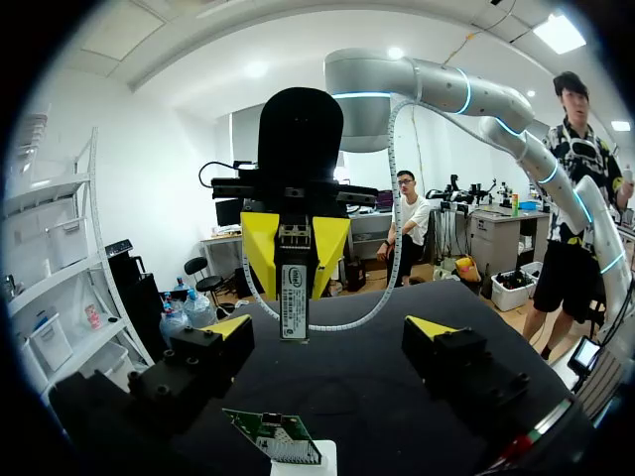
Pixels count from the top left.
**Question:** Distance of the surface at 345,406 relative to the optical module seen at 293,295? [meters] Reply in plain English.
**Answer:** Looks like 0.25 meters.

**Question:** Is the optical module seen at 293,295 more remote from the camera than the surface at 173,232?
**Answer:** No.

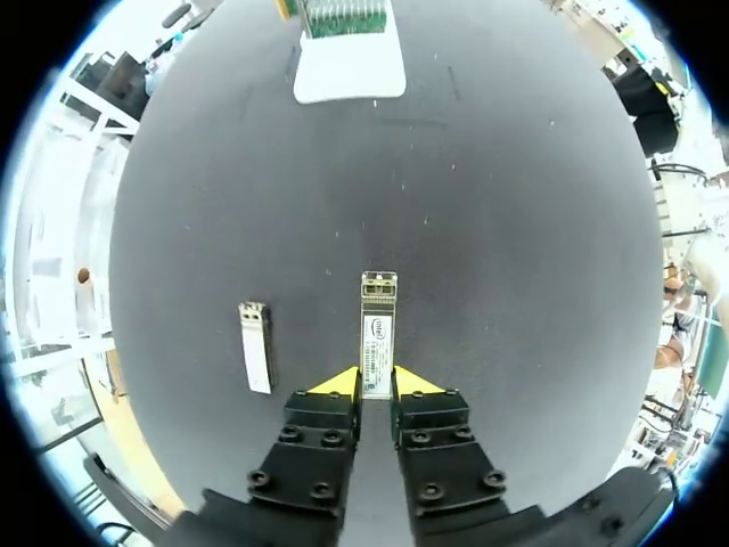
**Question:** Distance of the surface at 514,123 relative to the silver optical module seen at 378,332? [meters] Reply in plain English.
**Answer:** Looks like 0.18 meters.

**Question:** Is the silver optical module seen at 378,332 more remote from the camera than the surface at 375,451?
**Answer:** No.

